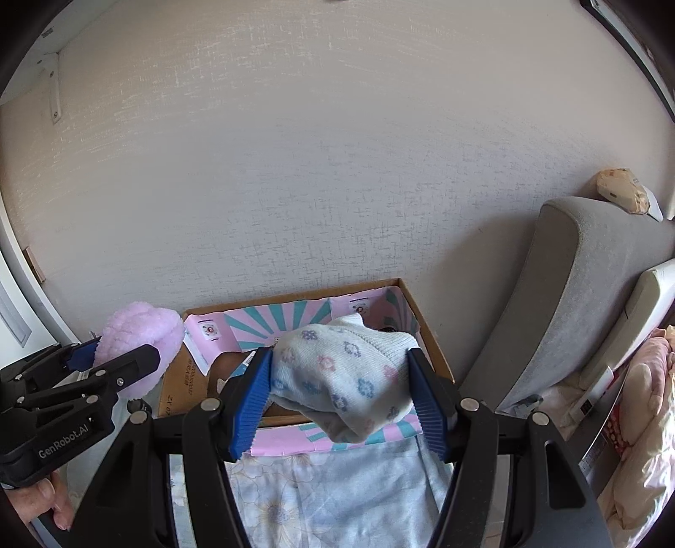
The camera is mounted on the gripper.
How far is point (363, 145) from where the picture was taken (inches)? 10 inches.
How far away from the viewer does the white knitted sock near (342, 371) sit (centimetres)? 10 centimetres.
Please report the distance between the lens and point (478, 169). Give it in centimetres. 27 centimetres.
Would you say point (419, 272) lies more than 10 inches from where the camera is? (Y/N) Y.
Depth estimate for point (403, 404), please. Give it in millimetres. 103 millimetres.
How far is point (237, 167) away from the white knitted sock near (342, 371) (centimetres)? 23 centimetres.
